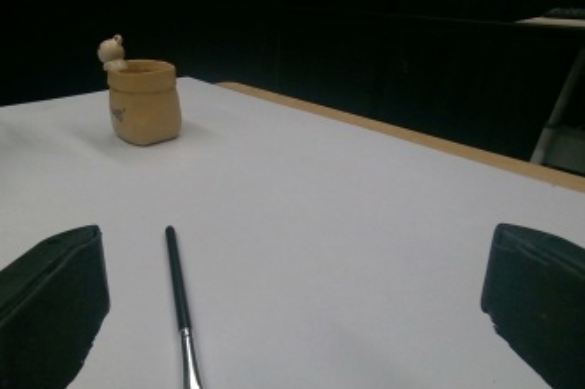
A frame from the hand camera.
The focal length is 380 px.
If the tan cup were slid straight up to the top edge of the photo, would it still be in the left half?
Options: yes | no
Answer: yes
Where, right or left, would the tan cup be in a left-right mirrored copy of the picture?
Options: left | right
Answer: right
